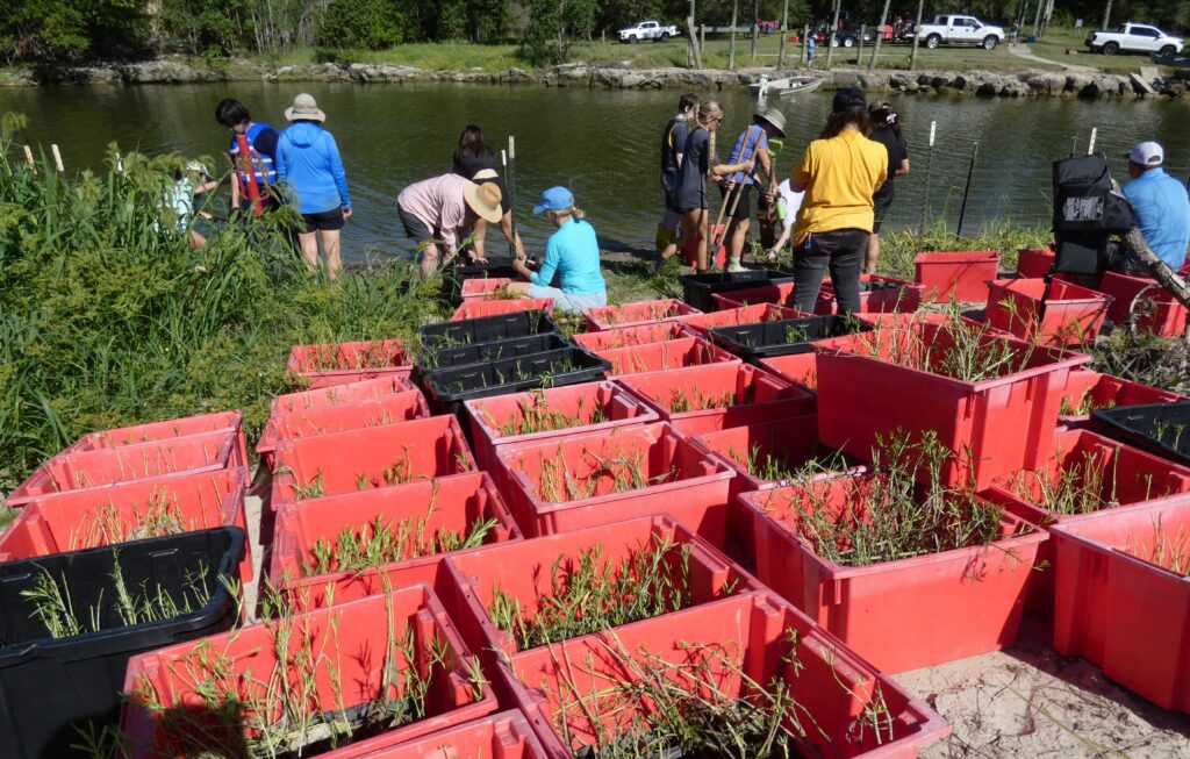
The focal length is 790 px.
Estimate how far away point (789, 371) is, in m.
4.270
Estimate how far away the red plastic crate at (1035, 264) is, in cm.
653.9
